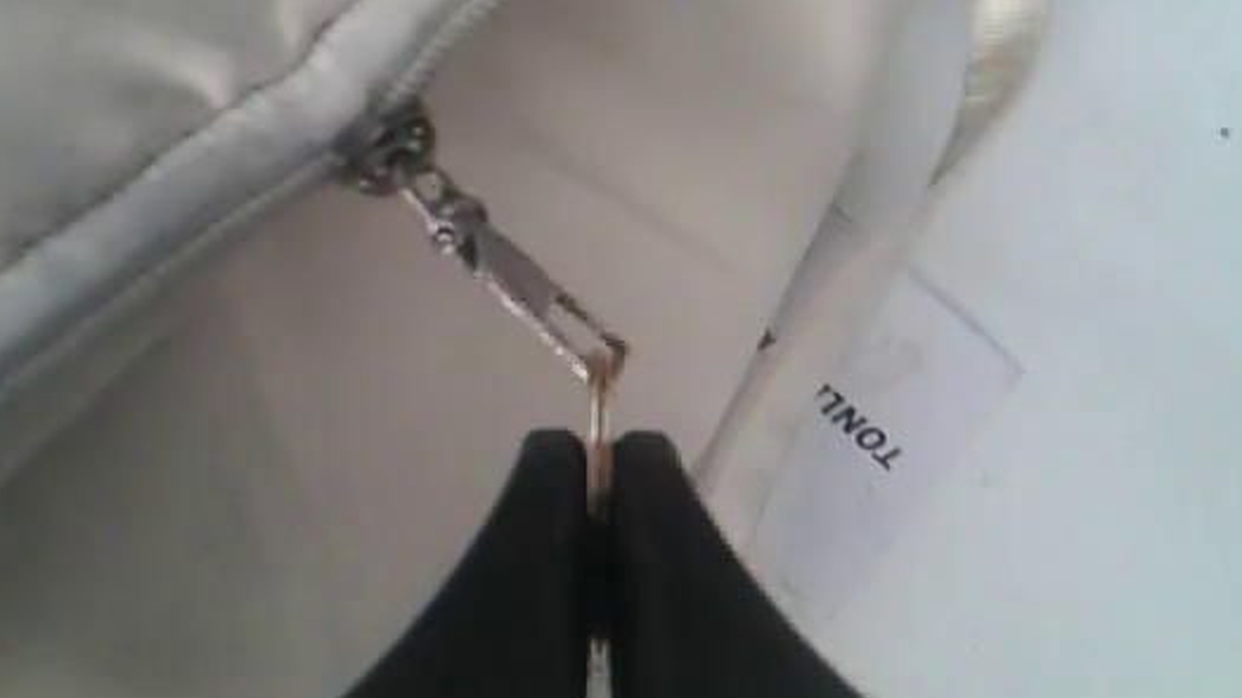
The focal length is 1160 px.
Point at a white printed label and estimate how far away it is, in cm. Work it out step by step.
Pixel: (883, 427)
Edge pixels: (773, 576), (964, 317)
Apparent size = √((964 − 773)² + (576 − 317)²) = 322 px
Real size ≈ 6.7 cm
Distance = focal length × real size ÷ apparent size = 1160 × 6.7 ÷ 322 = 24.1 cm
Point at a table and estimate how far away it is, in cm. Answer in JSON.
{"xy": [1200, 164], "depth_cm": 26.3}
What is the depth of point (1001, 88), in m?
0.261
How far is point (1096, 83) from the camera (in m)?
0.267
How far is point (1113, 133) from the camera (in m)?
0.263
